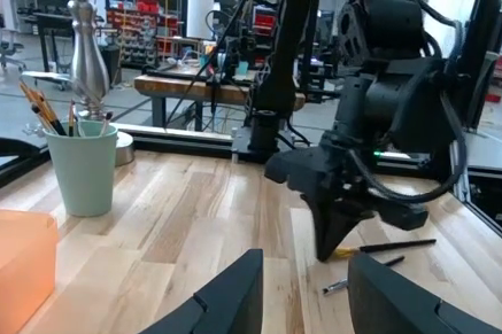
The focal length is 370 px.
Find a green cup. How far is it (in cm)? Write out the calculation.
Position in the image: (83, 154)
Endpoints: (57, 176), (113, 162)
Size in pixels = √((113 − 57)² + (176 − 162)²) = 58 px
Actual size ≈ 6.7 cm
Depth = focal length × actual size ÷ size in pixels = 370 × 6.7 ÷ 58 = 42.7 cm
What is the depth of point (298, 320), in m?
0.35
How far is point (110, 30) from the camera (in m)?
3.78
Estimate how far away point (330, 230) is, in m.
0.41
